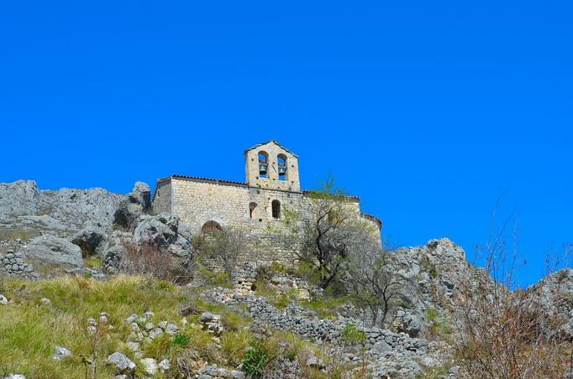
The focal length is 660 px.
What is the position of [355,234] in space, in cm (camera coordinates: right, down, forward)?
(336, 218, 3242)

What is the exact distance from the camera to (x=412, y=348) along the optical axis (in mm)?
16944

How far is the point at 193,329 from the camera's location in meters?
13.0

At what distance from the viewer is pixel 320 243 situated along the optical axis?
3234 cm

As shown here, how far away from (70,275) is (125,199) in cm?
1933

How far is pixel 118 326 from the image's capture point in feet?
41.8

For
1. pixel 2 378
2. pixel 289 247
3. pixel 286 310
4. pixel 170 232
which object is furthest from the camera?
pixel 289 247

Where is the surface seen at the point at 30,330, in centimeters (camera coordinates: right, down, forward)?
(-435, 241, 1123)

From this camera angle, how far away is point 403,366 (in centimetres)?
1447

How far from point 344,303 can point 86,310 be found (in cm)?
1529

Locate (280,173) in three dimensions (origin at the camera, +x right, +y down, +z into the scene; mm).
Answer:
(-377, -918, 39340)

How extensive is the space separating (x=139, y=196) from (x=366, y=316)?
17.0m

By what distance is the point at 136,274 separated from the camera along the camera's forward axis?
58.8 ft

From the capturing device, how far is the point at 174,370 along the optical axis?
11639 mm

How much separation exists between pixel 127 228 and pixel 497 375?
89.6ft

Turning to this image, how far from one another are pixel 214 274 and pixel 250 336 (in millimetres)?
16188

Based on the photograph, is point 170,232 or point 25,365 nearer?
point 25,365

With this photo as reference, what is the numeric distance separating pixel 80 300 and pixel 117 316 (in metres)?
1.29

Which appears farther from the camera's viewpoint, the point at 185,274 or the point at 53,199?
the point at 53,199

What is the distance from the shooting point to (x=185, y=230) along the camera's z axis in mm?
29318

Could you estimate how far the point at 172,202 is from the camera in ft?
115

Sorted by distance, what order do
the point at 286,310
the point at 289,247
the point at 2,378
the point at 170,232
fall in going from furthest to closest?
the point at 289,247
the point at 170,232
the point at 286,310
the point at 2,378

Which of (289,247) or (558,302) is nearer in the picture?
(558,302)
